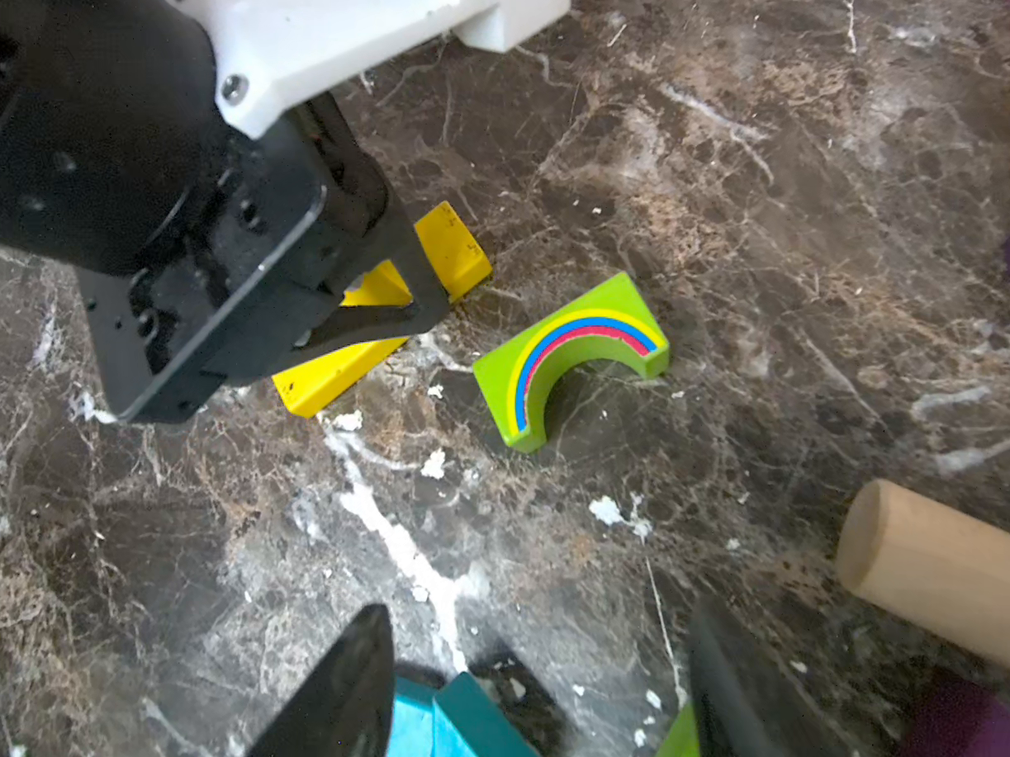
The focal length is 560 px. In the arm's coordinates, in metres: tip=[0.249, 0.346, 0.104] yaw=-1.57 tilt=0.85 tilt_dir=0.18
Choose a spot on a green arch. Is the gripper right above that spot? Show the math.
Green arch: at (572, 354)
Going straight down, the gripper lands at: (599, 589)
Gap right in the picture ≈ -0.004 m
Gap up in the picture ≈ 0.067 m
Picture right, in the arm's axes = (cos(yaw), sin(yaw)) = (cos(-1.57), sin(-1.57)) = (0.001, -1.000)
Picture up, in the arm's axes = (-sin(yaw), cos(yaw)) = (1.000, 0.001)
Move = gap right × picture right + gap up × picture up = -0.004 × (0.001, -1.000) + 0.067 × (1.000, 0.001) = (0.067, 0.004) m
New position = tip + move = (0.249, 0.346) + (0.067, 0.004) = (0.316, 0.350) m
Length of the move = √(0.067² + 0.004²) = 0.067 m
Lined up (within 0.02 m)? 0.067 ≥ 0.02, so no
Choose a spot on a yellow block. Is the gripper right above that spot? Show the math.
Yellow block: at (458, 246)
Going straight down, the gripper lands at: (599, 589)
Gap right in the picture ≈ -0.047 m
Gap up in the picture ≈ 0.109 m
Picture right, in the arm's axes = (cos(yaw), sin(yaw)) = (cos(-1.57), sin(-1.57)) = (0.001, -1.000)
Picture up, in the arm's axes = (-sin(yaw), cos(yaw)) = (1.000, 0.001)
Move = gap right × picture right + gap up × picture up = -0.047 × (0.001, -1.000) + 0.109 × (1.000, 0.001) = (0.109, 0.047) m
New position = tip + move = (0.249, 0.346) + (0.109, 0.047) = (0.358, 0.393) m
Length of the move = √(0.109² + 0.047²) = 0.119 m
Lined up (within 0.02 m)? 0.119 ≥ 0.02, so no
